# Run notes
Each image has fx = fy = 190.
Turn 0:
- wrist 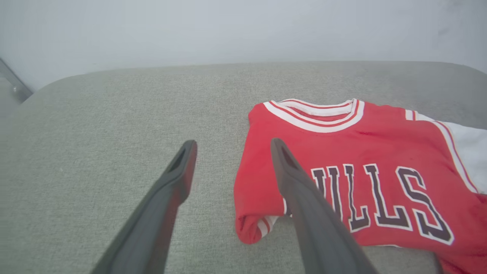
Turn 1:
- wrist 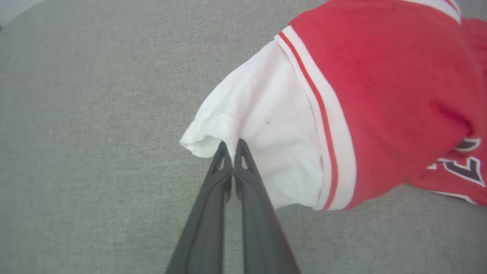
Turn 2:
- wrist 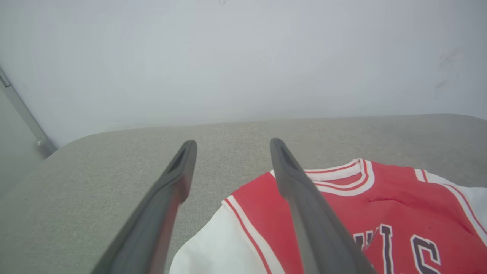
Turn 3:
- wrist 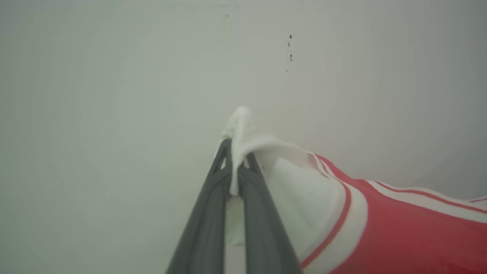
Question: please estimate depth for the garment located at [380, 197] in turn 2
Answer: 0.226 m

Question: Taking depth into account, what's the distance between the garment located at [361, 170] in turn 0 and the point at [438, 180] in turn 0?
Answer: 0.077 m

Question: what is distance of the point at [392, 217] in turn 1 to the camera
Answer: 0.136 m

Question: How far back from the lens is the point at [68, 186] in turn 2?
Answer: 0.291 m

